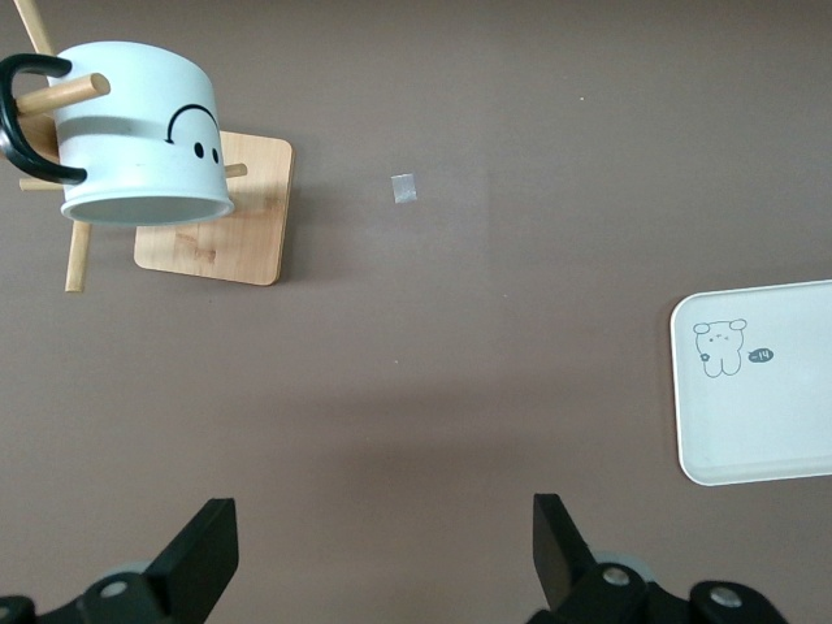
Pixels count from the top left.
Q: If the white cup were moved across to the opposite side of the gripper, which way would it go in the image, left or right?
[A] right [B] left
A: [A]
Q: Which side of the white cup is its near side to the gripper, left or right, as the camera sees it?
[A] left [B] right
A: [B]
